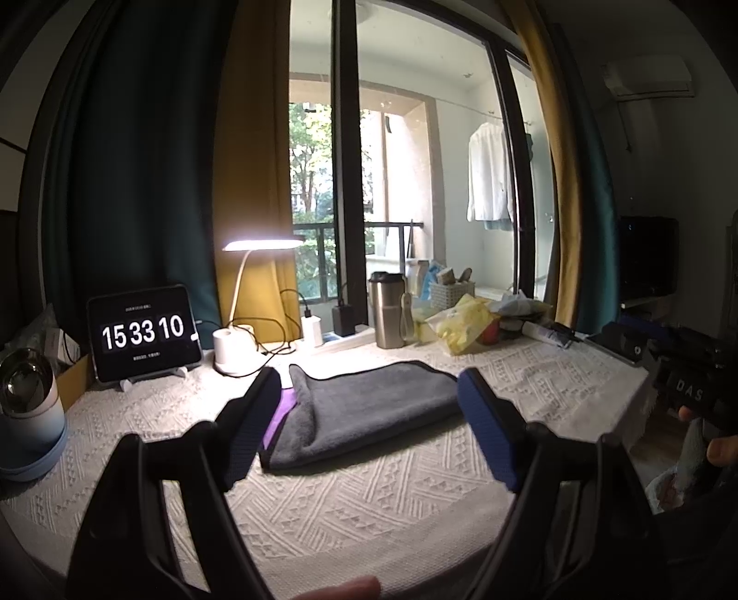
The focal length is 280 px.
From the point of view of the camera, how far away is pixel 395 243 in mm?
2717

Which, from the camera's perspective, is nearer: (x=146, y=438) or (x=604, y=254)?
(x=146, y=438)

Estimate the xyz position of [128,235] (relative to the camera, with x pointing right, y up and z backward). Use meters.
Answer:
(-0.517, 0.139, -0.440)

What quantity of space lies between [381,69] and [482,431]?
2.80 metres

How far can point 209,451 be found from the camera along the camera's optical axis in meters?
0.07

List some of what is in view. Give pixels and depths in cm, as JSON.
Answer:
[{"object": "white textured tablecloth", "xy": [369, 499], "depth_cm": 22.5}, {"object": "grey towel", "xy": [369, 409], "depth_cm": 37.1}]

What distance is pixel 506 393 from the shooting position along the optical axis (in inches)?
15.24

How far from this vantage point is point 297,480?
248mm

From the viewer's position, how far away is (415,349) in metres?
0.61

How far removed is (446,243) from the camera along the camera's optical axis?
8.293 feet

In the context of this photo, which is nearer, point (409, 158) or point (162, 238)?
point (162, 238)

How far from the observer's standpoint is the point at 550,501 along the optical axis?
45mm

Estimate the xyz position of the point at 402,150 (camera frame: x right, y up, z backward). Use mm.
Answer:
(374, 1555, -2665)

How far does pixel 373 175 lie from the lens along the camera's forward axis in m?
2.85

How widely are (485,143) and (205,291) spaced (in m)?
2.10

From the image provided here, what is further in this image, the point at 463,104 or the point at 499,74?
the point at 463,104

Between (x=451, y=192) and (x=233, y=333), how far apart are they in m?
2.42

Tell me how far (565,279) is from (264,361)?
1193 millimetres
